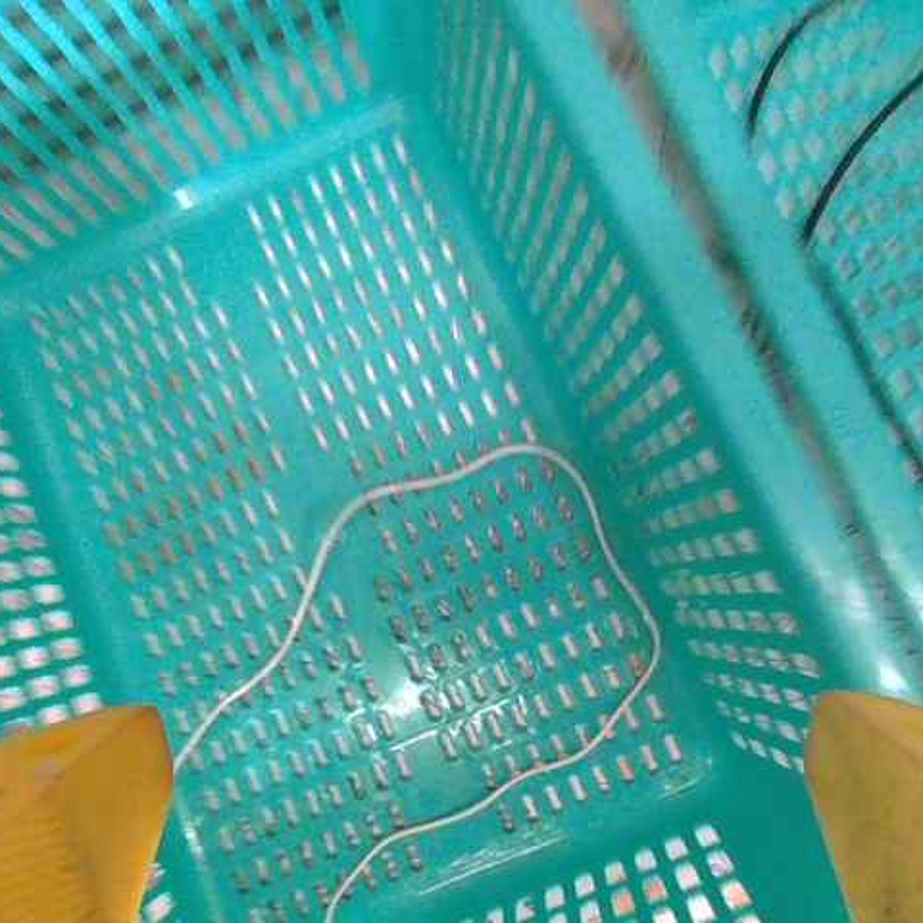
Q: For the tool to point directly at the teal basket at (210,270), does it move up or down in the camera picture?
A: Up
Q: Lateral shift needed to align the end effector with the teal basket at (210,270)? Give it in millimeters.
A: 105mm left
Q: Please tell me the depth of the teal basket at (210,270) as seen from the camera. Give it in millimeters.
A: 291mm
